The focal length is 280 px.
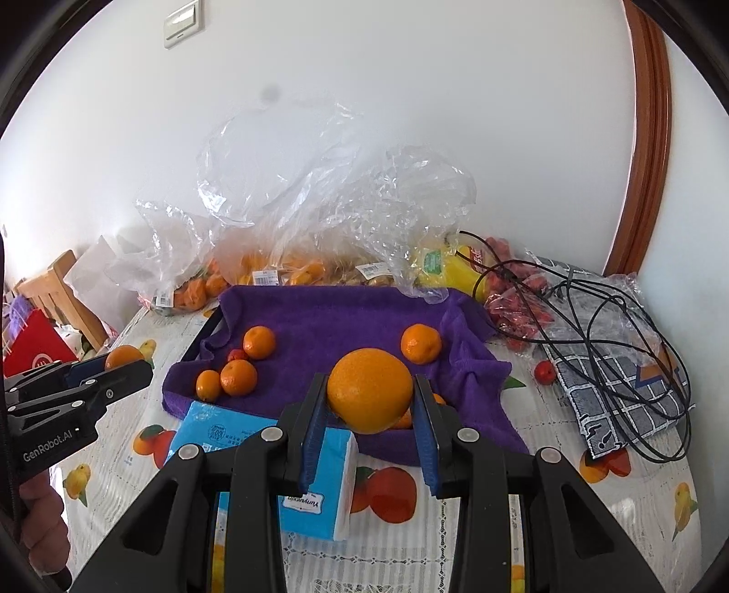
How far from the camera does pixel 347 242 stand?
0.348 metres

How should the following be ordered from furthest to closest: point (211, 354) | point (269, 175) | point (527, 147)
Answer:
point (527, 147)
point (211, 354)
point (269, 175)

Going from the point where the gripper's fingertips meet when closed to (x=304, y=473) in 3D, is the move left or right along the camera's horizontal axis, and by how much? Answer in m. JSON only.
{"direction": "left", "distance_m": 0.019}

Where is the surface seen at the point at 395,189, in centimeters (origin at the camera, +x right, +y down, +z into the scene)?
(2.1, -10.0, 21.7)

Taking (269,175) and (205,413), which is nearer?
(205,413)

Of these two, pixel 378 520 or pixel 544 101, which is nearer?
pixel 378 520

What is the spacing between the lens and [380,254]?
30.3cm

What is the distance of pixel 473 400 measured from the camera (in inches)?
9.11

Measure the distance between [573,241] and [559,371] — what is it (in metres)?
0.308

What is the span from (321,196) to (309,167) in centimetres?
3.8

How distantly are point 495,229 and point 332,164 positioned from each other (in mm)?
303

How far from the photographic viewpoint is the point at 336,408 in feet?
0.338

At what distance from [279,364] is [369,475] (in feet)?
0.549

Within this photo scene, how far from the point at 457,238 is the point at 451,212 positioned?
53 millimetres

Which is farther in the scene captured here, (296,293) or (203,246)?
(296,293)

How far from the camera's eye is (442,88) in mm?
303

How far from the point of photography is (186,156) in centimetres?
38.4

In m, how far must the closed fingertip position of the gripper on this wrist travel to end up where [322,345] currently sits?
0.216

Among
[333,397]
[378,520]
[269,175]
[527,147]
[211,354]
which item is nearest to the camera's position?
[333,397]

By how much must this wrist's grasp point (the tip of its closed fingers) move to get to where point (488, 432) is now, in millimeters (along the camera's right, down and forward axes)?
(97, 64, 74)

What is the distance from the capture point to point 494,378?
249 millimetres

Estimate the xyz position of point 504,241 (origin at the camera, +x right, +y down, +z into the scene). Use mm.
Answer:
(219, -113, 413)

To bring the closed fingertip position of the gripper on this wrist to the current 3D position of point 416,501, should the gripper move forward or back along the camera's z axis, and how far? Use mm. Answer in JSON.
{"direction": "forward", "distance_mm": 64}

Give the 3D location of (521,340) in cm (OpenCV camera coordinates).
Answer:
(18.1, 3.6, 30.1)

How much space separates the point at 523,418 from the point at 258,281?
15.56 inches

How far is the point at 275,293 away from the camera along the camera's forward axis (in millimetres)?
385

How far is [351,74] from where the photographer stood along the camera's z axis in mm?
301
